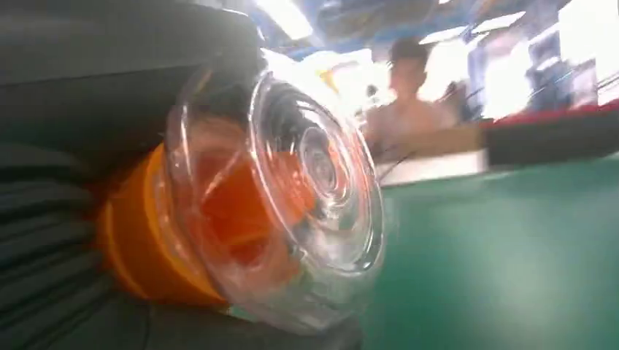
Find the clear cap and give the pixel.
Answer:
(292, 189)

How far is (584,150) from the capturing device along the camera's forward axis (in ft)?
2.19
